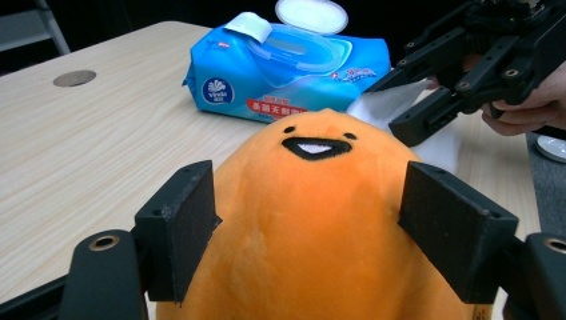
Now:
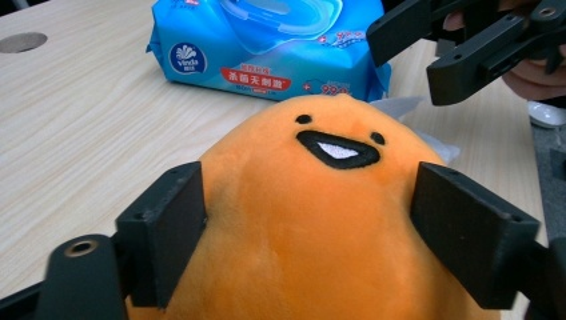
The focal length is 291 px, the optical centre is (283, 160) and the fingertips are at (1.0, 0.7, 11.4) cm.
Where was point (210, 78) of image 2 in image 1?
[236, 107]
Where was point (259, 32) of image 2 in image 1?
[280, 69]
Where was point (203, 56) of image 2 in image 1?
[231, 89]
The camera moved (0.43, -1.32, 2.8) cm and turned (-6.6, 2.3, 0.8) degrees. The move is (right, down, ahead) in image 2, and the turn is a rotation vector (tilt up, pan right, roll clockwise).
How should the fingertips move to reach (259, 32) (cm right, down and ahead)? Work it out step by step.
Match in image 1: (280, 69)
Lens distortion: small
Corrected for the turn = (280, 69) rotated by (6.6, -2.3, -0.8) degrees = (266, 31)
Parallax in x = 266 - 259 = 7 px, too small to triangulate
Depth by eye ≈ 23.0 cm
Right of the camera = (x - centre x) * depth / focal length = (259 - 283) * 23.0 / 291 = -1.9 cm
Down from the camera = (y - centre y) * depth / focal length = (32 - 160) * 23.0 / 291 = -10.1 cm
From the fingertips = (right, down, depth) - fingertips = (-1.9, -10.1, 23.0) - (1.0, 0.7, 11.4) = (-2.9, -10.8, 11.6) cm
Between the fingers? no
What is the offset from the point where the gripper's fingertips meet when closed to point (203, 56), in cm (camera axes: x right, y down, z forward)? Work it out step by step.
Match in image 1: (231, 89)
Lens distortion: small, but the shift is too small to rely on once the turn is undone
Depth by eye ≈ 24.2 cm
Right of the camera = (x - centre x) * depth / focal length = (203 - 283) * 24.2 / 291 = -6.7 cm
Down from the camera = (y - centre y) * depth / focal length = (56 - 160) * 24.2 / 291 = -8.6 cm
From the fingertips = (right, down, depth) - fingertips = (-6.7, -8.6, 24.2) - (1.0, 0.7, 11.4) = (-7.7, -9.3, 12.8) cm
Between the fingers? no
